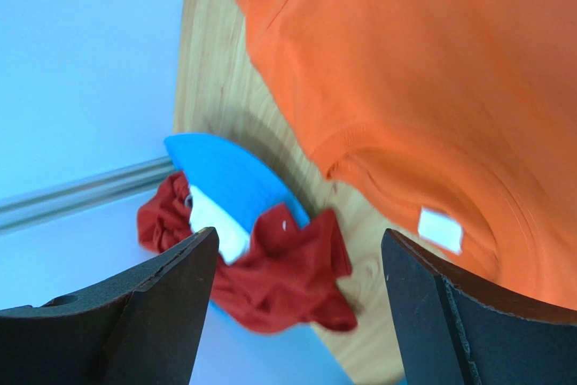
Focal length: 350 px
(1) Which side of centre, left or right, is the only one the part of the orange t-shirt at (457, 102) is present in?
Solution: right
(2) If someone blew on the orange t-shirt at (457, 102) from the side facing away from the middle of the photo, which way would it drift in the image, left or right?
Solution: left
